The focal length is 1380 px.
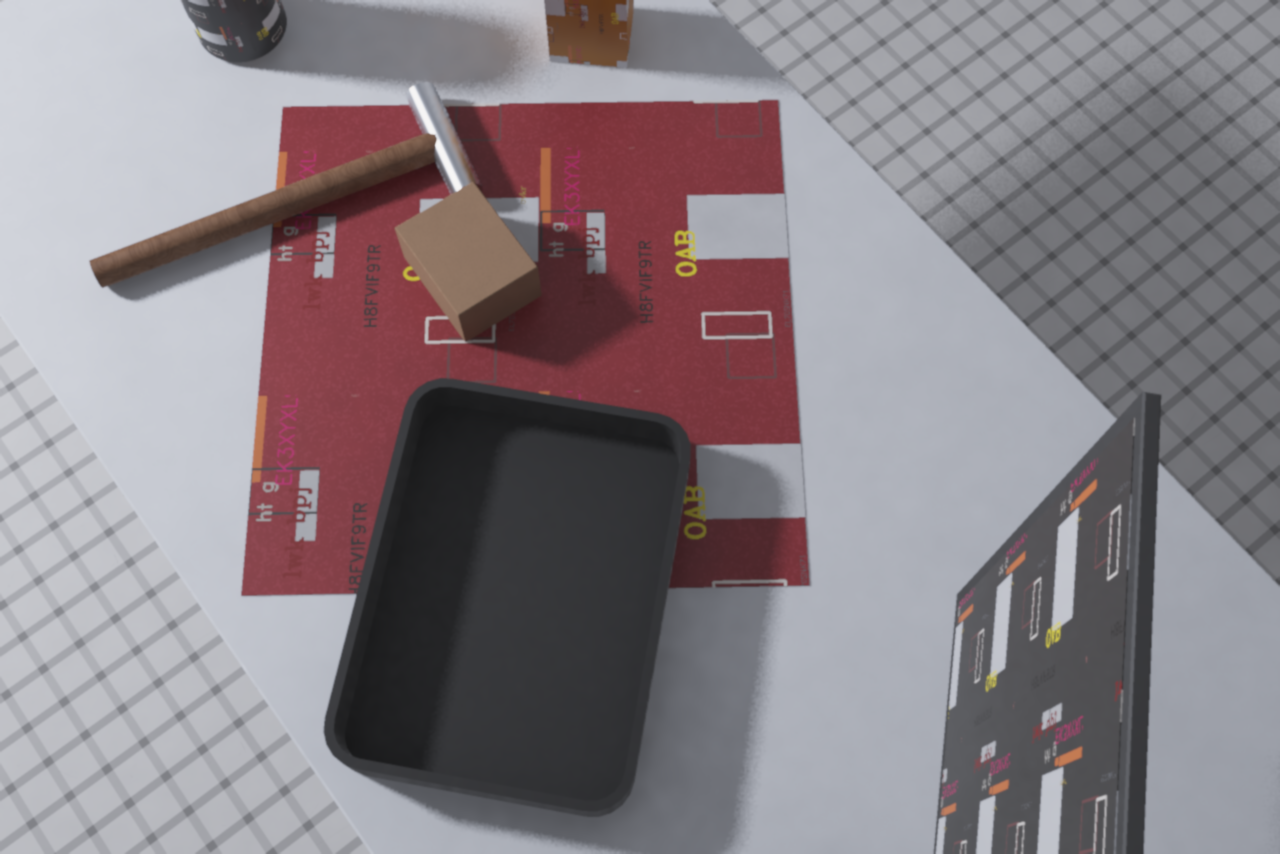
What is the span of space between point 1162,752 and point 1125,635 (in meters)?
0.518

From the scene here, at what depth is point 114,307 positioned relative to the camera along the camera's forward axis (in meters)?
1.136

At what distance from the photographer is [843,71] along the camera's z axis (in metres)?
1.975

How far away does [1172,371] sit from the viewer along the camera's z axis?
5.944 feet

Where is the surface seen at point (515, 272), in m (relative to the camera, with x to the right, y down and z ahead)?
(-0.099, -0.122, 1.090)

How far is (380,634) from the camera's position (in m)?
1.036

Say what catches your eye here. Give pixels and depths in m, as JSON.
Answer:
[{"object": "box", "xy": [469, 261], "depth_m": 1.093}, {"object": "tray", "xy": [512, 598], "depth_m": 1.047}]

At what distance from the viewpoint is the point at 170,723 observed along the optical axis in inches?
64.70

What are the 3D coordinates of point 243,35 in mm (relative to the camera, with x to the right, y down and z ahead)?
(-341, -337, 1182)

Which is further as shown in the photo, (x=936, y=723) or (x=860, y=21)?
(x=860, y=21)

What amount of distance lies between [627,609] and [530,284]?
0.898 ft

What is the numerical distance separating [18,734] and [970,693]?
4.128 feet

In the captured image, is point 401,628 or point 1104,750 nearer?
point 1104,750

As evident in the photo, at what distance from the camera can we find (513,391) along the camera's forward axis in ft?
3.489

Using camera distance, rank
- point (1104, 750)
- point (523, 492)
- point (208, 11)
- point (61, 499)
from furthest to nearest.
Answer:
point (61, 499), point (208, 11), point (523, 492), point (1104, 750)

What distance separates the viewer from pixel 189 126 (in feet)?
3.930

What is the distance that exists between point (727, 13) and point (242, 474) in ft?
3.967

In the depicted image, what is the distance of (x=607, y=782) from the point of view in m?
0.999
